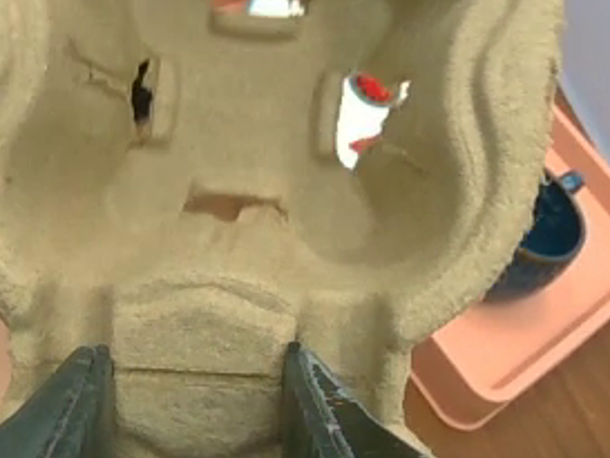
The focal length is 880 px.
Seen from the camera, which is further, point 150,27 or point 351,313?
point 150,27

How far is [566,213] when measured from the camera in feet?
1.890

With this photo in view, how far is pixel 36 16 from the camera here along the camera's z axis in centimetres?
15.9

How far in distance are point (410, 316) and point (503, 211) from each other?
0.077 ft

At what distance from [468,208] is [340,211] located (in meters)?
0.037

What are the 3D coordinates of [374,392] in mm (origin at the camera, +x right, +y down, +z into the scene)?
(11, 28, 150)

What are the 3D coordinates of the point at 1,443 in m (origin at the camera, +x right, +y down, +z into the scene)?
(-0.035, 0.024, 0.096)

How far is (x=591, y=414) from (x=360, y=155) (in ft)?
1.539

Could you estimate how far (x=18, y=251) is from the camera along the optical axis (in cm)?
15.2

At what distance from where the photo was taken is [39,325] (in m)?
0.147

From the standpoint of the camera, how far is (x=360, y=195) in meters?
0.180

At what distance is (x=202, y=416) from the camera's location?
0.479 ft

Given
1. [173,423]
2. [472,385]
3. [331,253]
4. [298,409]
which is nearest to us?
[298,409]

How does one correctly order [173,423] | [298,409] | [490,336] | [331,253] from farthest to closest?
[490,336]
[331,253]
[173,423]
[298,409]

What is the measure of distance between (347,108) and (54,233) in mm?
67

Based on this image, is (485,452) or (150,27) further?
(485,452)

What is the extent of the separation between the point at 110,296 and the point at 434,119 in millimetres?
64

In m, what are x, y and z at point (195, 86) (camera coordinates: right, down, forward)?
(-0.024, -0.031, 0.190)

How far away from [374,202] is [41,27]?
0.072m

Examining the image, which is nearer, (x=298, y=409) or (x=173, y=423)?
(x=298, y=409)

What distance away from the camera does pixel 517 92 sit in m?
0.151

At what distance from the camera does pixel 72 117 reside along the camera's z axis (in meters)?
0.171

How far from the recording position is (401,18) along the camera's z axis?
178 millimetres
